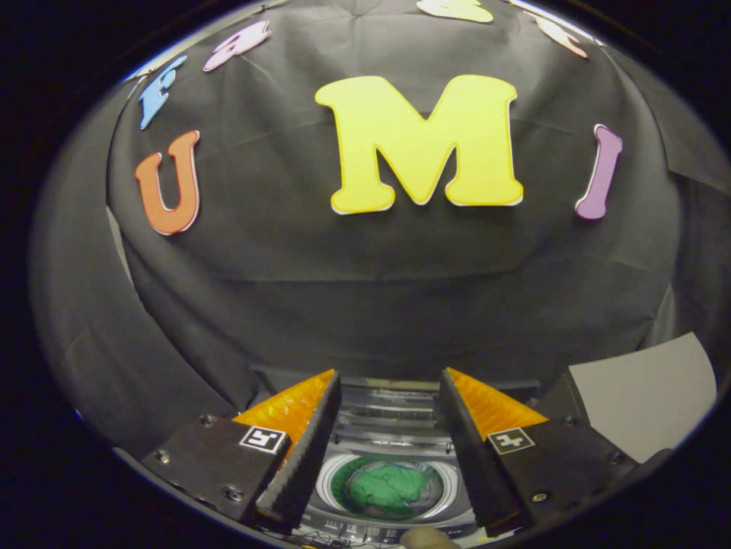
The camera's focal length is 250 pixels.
What's the range from the camera to pixel 359,439? Measure in centimetres.
32.3
Need depth of pixel 520,420 from the camera. Measure in centimetres.
7.0
How far back from the lens is pixel 363,159? Measure in centimetres.
38.5
Which is closest to the camera between pixel 238,270 and pixel 504,255?
pixel 504,255
Looking at this photo, what's the depth of pixel 400,199? Measure in centimetres.
42.1
What's the depth to pixel 283,119? Measure in centimetres.
35.4
